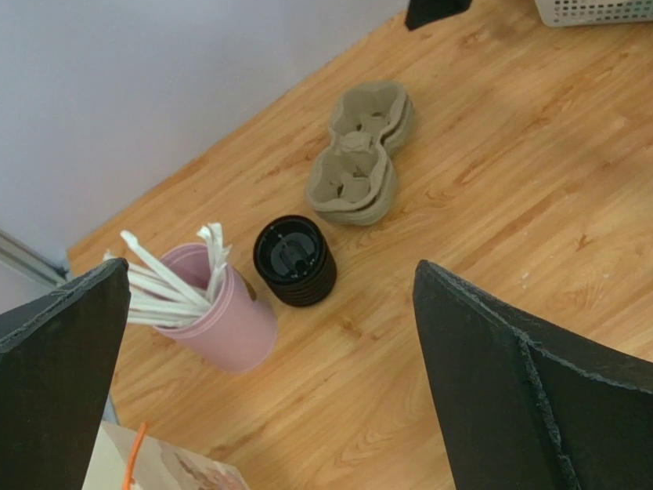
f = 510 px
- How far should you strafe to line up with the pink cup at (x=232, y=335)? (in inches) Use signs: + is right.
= -1.8
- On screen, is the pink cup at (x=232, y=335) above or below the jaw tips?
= below
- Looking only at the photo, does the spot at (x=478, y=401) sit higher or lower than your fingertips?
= lower
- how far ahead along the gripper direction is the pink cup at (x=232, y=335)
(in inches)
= 7.1
